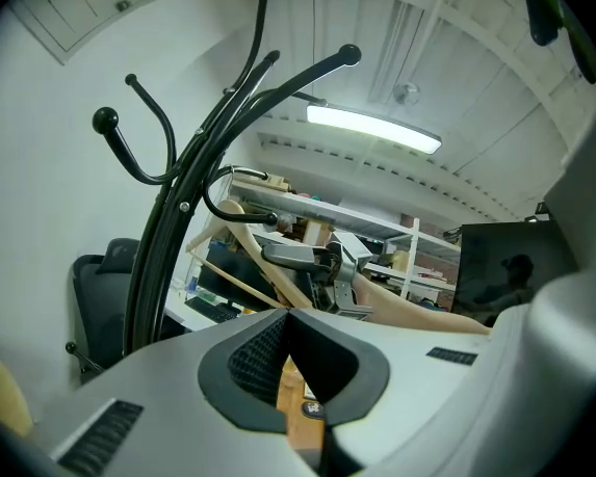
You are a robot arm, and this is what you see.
The z-distance from the camera to the surface at x=148, y=165 is 60.4 centimetres.
Weighing the surface at x=177, y=297 against the rack seen at x=242, y=217 for camera distance, the nearer is the rack seen at x=242, y=217.
Looking through the camera, the surface at x=266, y=151 is about 221.2 centimetres away.
The distance from the surface at x=266, y=151 to the rack seen at x=242, y=217 is 243.8 centimetres.
The surface at x=307, y=338 lies at a distance from the surface at x=332, y=86 of about 187.3 centimetres.
